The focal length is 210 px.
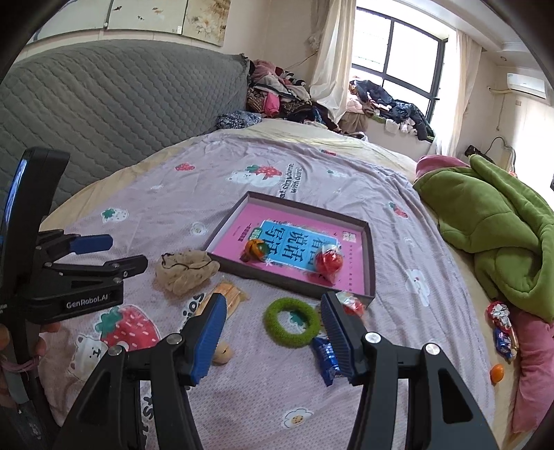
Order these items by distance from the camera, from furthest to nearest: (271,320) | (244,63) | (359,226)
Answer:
(244,63) → (359,226) → (271,320)

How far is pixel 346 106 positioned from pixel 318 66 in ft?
1.951

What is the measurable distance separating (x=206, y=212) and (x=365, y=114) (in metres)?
2.656

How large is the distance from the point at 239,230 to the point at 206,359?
1.220ft

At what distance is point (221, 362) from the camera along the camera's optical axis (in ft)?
0.714

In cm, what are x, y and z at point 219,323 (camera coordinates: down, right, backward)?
(4.2, -2.9, -10.1)

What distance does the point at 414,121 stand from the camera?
6.603 feet

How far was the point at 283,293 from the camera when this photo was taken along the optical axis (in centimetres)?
33.1

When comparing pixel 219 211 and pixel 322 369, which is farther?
pixel 219 211

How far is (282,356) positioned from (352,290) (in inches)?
6.86

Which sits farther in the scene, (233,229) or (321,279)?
(233,229)

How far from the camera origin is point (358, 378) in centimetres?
6.2

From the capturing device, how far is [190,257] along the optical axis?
31.4cm

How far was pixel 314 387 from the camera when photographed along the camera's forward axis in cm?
21.4

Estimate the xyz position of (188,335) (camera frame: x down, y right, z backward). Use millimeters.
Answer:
(39, -37, -79)

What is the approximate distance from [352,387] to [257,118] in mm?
1612

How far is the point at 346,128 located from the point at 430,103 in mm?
1772

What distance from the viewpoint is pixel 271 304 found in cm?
29.4

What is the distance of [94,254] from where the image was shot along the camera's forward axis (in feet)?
1.018

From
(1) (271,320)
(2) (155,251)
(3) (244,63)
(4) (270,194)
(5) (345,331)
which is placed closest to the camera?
(5) (345,331)

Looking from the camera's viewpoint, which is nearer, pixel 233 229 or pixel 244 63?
pixel 233 229

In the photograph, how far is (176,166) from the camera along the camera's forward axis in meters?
0.619

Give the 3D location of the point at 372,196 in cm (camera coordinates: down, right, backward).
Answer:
(-14.8, 31.7, -62.9)
